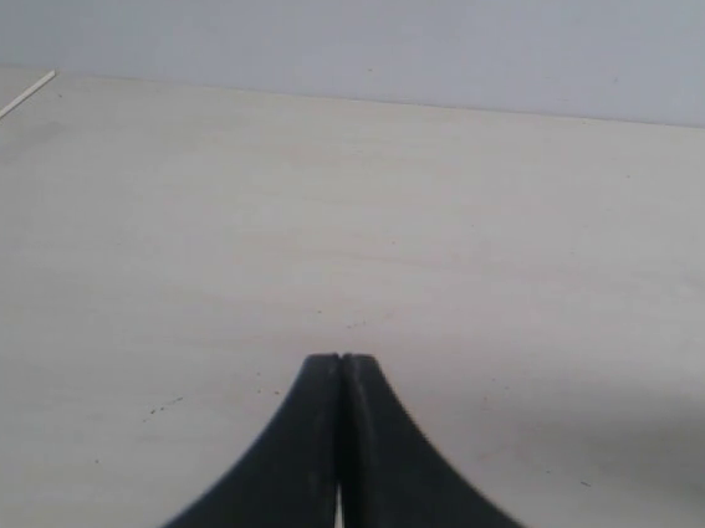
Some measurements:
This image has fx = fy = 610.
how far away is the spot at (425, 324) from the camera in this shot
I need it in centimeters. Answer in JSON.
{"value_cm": 38.5}
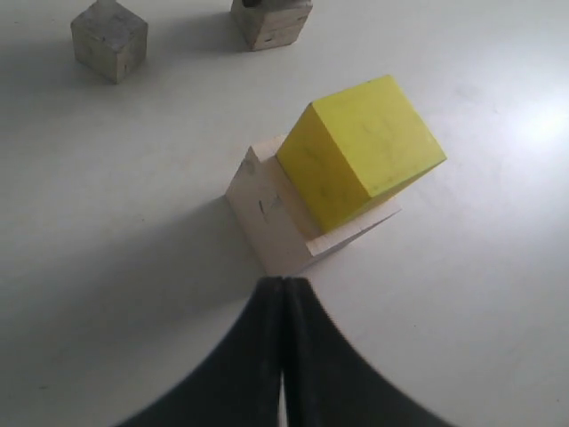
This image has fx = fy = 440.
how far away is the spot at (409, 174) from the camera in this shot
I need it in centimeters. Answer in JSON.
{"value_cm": 23.2}
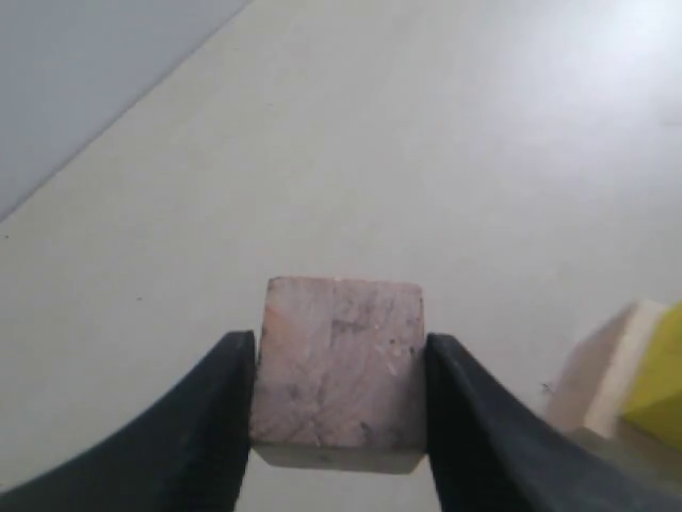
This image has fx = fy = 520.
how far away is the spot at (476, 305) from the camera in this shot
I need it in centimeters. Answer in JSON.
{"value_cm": 35.1}
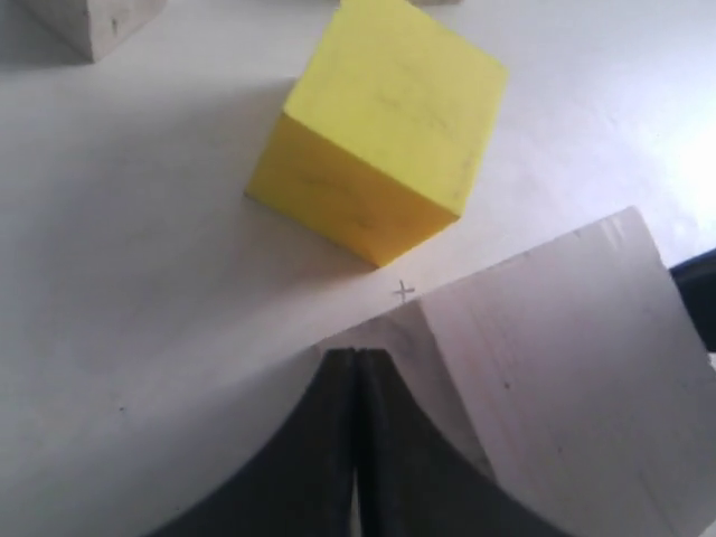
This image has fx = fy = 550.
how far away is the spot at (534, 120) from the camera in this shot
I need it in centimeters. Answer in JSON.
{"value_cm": 26.2}
